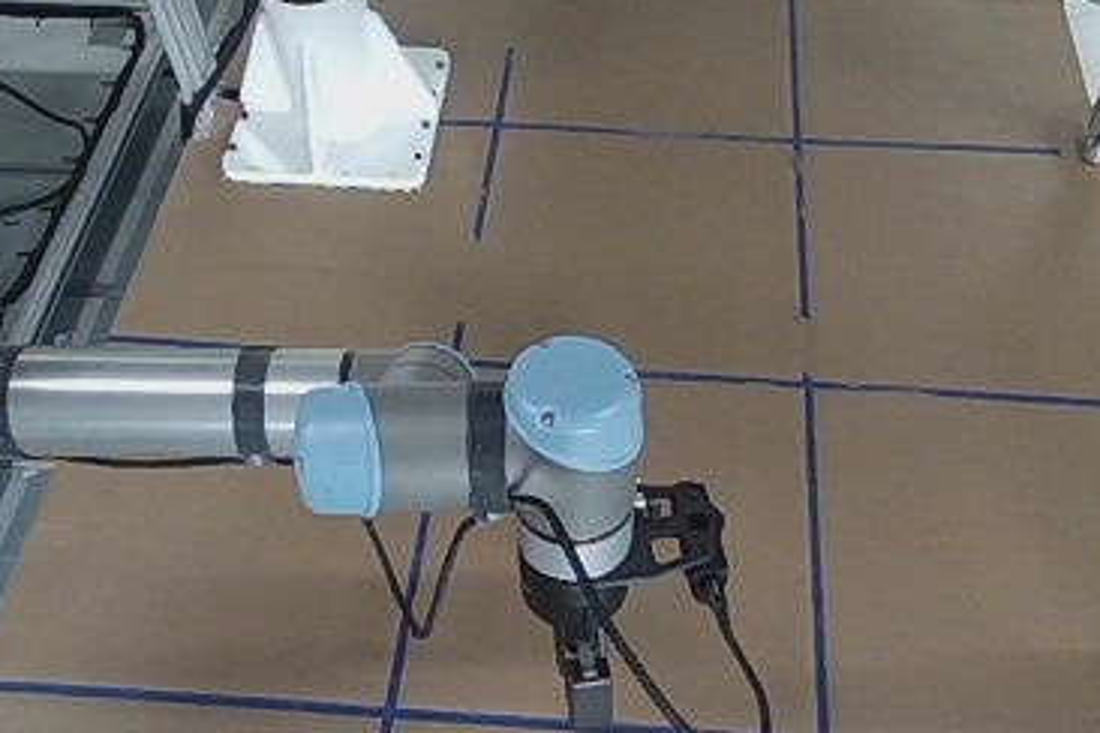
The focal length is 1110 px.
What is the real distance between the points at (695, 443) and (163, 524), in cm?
55.8
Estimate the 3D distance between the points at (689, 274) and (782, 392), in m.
0.200
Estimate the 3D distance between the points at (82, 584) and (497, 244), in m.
0.597
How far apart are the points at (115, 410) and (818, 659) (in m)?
0.665
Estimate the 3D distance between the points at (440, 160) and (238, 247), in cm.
27.9
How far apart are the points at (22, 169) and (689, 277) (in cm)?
182.5
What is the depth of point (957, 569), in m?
1.110
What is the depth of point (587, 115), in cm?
149.6
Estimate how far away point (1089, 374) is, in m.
1.245
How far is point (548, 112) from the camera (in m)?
1.501
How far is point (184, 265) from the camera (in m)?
1.338
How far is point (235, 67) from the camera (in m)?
1.423
